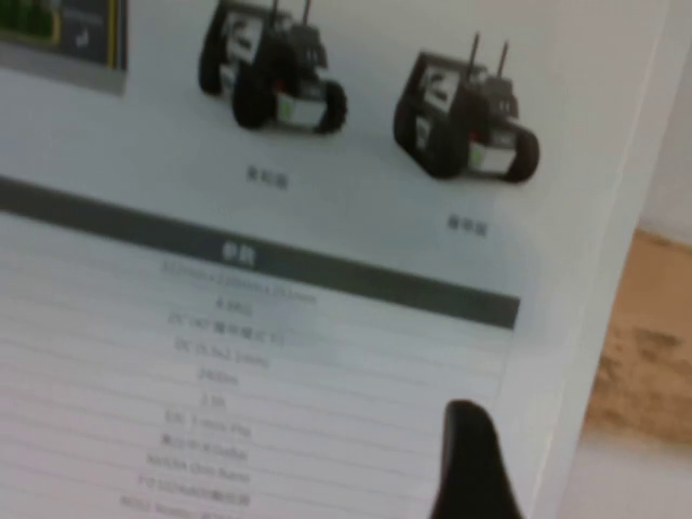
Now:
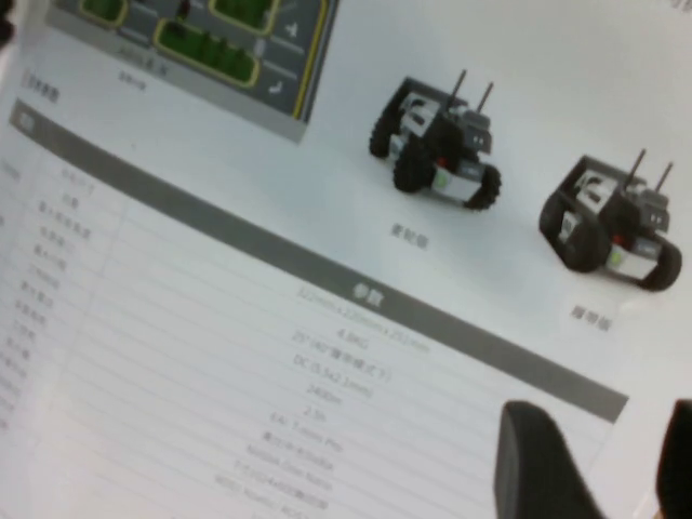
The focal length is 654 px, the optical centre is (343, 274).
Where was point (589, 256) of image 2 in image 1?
[449, 160]
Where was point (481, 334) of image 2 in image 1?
[364, 269]
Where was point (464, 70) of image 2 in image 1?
out of view
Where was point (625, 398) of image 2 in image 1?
[517, 300]
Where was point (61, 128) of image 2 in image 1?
out of view
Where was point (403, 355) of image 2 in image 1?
[290, 309]
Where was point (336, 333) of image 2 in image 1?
[215, 304]
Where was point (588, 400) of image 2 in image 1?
[484, 312]
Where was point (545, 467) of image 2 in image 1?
on the gripper
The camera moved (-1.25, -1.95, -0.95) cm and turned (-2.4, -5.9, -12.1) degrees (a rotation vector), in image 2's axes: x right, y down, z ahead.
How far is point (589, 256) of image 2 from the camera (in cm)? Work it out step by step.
Match in image 1: (449, 160)
Lens distortion: small
With the camera's turn undone = (449, 160) rotated by (2.4, 5.9, 12.1) degrees = (546, 161)
Shift in y = 161 − 256 = -95 px
Pixels from centre = 161 − 274 = -113 px
Depth = (focal length × move down − pixels from centre × move ahead) / shift = (654 × (-1.95) − (-113) × (-0.95)) / (-95) = (-1275.3 − 107.35) / (-95) = -1382.65 / (-95) = 14.6 cm
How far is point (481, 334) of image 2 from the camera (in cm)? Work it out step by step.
Match in image 1: (364, 269)
Lens distortion: small
With the camera's turn undone = (364, 269) rotated by (2.4, 5.9, 12.1) degrees = (435, 253)
Shift in y = 253 − 334 = -81 px
Pixels from centre = 253 − 274 = -21 px
Depth = (focal length × move down − pixels from centre × move ahead) / shift = (654 × (-1.95) − (-21) × (-0.95)) / (-81) = (-1275.3 − 19.95) / (-81) = -1295.25 / (-81) = 16.0 cm
